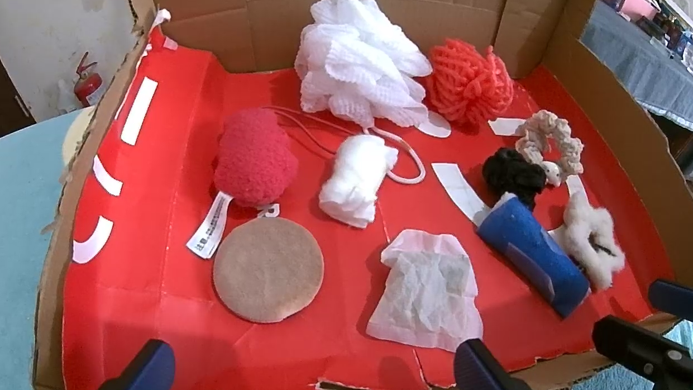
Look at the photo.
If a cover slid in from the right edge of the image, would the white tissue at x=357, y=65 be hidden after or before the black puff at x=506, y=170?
After
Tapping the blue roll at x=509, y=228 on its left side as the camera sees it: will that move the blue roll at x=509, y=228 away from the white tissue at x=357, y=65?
Yes
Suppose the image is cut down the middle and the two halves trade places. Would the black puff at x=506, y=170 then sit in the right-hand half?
No
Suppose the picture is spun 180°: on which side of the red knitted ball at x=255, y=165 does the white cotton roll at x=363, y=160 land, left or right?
Left
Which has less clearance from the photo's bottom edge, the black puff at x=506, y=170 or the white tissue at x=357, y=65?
The black puff
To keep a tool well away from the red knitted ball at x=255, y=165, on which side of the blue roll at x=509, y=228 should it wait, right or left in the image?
Right
